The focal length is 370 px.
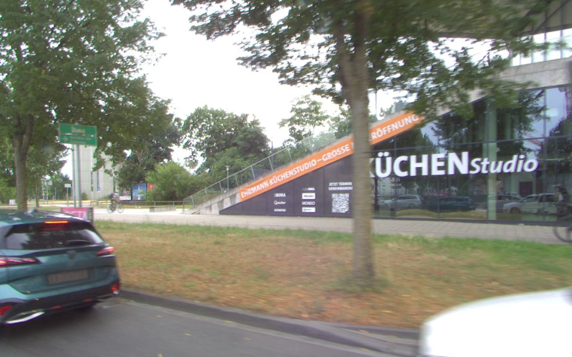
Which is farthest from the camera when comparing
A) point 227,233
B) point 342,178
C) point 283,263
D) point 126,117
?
point 342,178

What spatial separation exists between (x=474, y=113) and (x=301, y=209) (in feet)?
44.2

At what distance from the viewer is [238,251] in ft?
30.9

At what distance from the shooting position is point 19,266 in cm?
399

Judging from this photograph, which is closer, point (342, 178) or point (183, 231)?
point (183, 231)

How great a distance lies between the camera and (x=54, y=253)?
4220 mm

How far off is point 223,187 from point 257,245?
47228 mm

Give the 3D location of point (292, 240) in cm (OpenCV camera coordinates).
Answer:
(20, 184, 1130)

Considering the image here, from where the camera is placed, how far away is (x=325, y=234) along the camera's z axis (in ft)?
41.0

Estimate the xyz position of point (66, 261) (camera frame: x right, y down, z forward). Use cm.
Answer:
(-261, 96, 434)

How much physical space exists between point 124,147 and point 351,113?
26.5ft

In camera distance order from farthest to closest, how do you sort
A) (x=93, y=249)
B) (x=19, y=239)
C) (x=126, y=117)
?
(x=126, y=117) > (x=93, y=249) > (x=19, y=239)

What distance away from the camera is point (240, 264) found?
25.8 feet

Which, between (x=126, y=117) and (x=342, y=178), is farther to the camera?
(x=342, y=178)

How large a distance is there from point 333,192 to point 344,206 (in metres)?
1.01

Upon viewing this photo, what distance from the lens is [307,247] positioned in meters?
10.0

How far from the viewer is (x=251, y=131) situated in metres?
56.4

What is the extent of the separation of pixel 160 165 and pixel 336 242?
50.5 metres

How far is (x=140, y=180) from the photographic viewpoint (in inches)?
2552

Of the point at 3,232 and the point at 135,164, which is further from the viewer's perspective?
the point at 135,164

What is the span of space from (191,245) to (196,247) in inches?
7.4

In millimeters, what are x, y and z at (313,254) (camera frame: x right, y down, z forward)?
(657, 1775, 8905)

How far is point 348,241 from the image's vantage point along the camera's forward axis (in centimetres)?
1087
